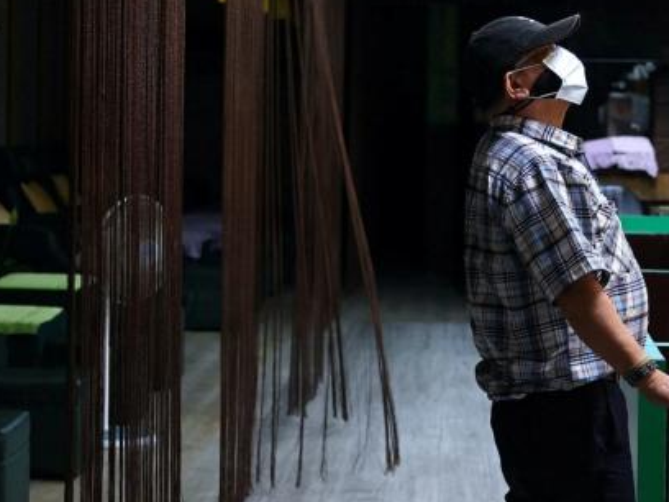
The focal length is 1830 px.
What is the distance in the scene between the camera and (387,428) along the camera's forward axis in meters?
6.42

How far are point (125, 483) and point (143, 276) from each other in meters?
0.44

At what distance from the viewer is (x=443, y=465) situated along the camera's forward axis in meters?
6.46

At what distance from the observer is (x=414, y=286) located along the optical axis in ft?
44.3

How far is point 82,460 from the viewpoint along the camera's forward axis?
3.25 metres

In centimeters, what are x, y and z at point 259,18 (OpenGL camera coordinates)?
(-23, 70, -558)

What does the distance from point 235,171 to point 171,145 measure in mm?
1104

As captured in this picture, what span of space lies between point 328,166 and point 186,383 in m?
1.40

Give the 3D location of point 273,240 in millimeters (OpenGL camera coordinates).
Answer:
(-214, 37, -6344)

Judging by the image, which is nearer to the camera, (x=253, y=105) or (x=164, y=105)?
(x=164, y=105)

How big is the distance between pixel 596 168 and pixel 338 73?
2.74 m

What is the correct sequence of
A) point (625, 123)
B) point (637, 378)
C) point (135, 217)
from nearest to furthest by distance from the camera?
point (637, 378) < point (135, 217) < point (625, 123)

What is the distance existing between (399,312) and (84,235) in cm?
858

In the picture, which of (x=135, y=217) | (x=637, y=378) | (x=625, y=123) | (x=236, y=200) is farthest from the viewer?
(x=625, y=123)

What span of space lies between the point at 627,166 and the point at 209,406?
4.26 m

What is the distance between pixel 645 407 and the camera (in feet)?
12.3

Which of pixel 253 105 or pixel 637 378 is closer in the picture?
pixel 637 378

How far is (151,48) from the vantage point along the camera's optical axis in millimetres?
3759

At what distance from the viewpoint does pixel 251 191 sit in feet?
17.9

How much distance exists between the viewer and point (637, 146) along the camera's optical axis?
36.4ft

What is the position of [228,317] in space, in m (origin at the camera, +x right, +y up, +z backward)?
(-0.31, -0.19, -5.34)

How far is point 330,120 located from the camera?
23.3 feet

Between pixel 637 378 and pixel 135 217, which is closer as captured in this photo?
pixel 637 378
